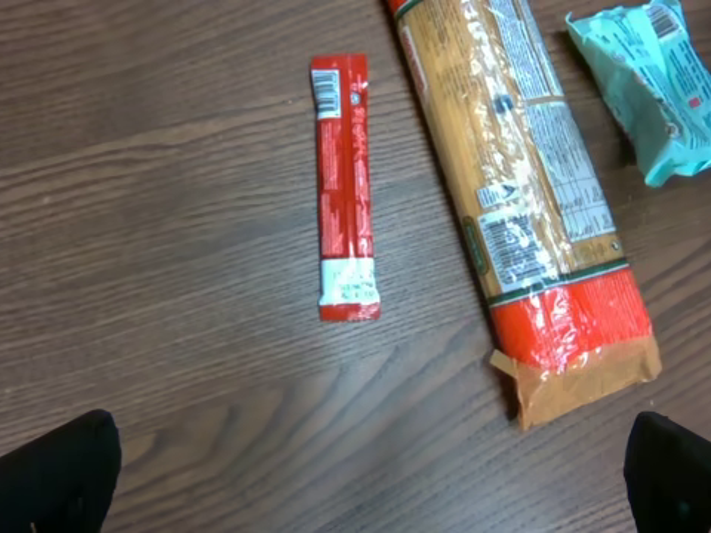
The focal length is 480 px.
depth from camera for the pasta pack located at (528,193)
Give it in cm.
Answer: ~25.9 cm
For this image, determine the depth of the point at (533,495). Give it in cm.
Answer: ~26.4 cm
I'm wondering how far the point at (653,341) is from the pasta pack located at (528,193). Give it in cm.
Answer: ~10.6 cm
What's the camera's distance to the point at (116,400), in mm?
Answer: ~251 mm
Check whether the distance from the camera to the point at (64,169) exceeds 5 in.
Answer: yes
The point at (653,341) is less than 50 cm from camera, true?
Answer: yes
